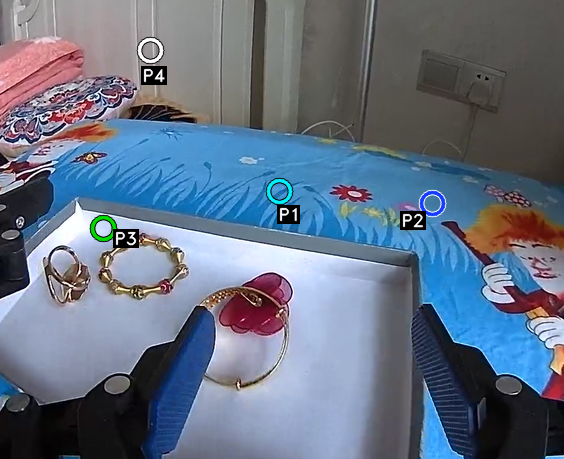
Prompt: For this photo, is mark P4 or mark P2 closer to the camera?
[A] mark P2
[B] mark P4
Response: [A] mark P2

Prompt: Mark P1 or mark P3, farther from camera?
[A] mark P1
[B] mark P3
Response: [A] mark P1

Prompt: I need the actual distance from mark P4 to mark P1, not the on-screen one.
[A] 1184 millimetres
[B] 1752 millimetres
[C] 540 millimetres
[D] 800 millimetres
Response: [D] 800 millimetres

